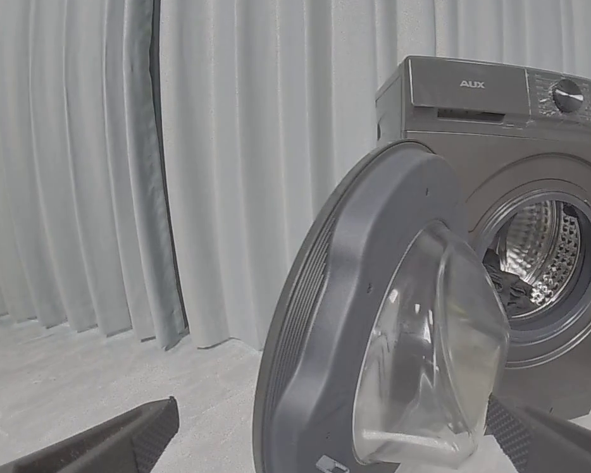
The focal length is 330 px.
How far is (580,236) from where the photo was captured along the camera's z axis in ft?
1.826

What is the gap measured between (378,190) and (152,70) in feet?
3.260

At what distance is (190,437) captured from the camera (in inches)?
29.91

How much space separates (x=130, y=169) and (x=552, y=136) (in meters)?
1.056

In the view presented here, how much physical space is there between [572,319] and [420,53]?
827 mm

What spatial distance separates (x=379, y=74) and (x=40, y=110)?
1144 mm

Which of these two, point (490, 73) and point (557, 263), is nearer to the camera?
point (490, 73)

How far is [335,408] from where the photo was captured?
22.6cm

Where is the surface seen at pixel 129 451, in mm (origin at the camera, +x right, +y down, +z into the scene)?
(-44, 55, 71)

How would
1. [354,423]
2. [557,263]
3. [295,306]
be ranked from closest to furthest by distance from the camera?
1. [295,306]
2. [354,423]
3. [557,263]

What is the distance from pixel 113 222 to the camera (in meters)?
1.089

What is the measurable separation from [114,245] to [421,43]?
1.221 m

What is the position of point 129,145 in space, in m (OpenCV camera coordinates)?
(-0.498, -0.270, 0.914)

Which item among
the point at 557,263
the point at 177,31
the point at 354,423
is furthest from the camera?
the point at 177,31

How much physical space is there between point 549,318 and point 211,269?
97.8 centimetres

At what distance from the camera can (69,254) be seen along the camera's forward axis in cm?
112.8

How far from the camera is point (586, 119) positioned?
1.422 ft

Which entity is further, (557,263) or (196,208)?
(196,208)

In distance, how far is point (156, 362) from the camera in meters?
1.067

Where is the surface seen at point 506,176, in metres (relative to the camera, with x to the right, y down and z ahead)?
(0.365, -0.105, 0.498)

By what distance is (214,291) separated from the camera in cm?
111.2

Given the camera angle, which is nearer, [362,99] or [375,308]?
[375,308]

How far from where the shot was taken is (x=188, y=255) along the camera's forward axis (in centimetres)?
102.8
